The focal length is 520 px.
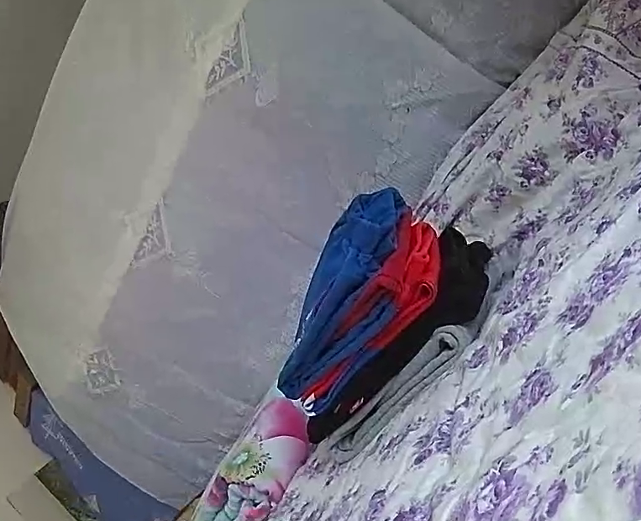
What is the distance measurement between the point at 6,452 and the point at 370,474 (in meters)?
2.135

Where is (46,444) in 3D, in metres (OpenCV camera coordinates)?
(-1.201, 0.690, 1.894)

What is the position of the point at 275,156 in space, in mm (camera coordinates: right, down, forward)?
(-90, -204, 1003)

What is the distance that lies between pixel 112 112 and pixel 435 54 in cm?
79.0

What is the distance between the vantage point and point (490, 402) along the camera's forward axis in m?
0.318

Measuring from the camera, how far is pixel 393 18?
0.794m

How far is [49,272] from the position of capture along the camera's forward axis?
4.617 ft

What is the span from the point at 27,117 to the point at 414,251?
1.674 m

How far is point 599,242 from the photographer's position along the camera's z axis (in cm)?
34.2

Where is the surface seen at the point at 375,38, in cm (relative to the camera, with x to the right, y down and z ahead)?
(7.6, -37.9, 81.8)

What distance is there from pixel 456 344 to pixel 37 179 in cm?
137.3

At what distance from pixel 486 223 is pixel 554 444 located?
554 millimetres

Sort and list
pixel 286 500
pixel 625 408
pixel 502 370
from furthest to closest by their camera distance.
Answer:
1. pixel 286 500
2. pixel 502 370
3. pixel 625 408

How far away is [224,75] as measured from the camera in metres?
1.006

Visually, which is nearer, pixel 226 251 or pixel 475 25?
pixel 475 25

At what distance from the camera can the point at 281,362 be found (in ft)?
3.774

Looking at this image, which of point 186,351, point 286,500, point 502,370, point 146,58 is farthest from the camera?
point 186,351

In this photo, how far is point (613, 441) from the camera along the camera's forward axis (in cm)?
15.4

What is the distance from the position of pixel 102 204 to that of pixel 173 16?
19.42 inches

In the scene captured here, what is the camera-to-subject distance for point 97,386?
1.382 meters

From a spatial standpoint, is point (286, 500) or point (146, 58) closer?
point (286, 500)

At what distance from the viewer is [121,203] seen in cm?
121.7
